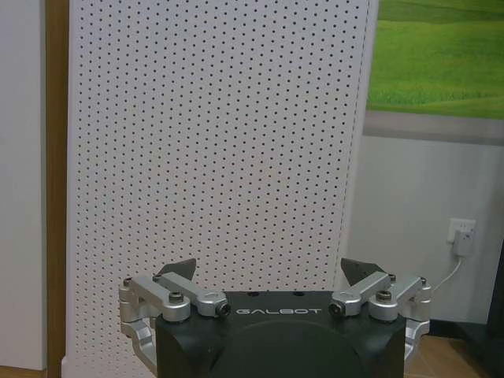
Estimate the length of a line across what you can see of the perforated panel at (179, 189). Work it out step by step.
Real size ≈ 51.9 cm
Opposite edges: (68, 189), (348, 189)
Size in the image = 348 - 68 = 280 px
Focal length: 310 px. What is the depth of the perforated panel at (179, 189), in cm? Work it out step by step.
Distance from the camera = focal length * real size / size in the image = 310 * 51.9 / 280 = 57.5 cm
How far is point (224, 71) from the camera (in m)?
0.535
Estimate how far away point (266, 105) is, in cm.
53.8
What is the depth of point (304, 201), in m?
0.554
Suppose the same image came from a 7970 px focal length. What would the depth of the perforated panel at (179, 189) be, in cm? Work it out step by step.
Distance from the camera = focal length * real size / size in the image = 7970 * 51.9 / 280 = 1477.3 cm
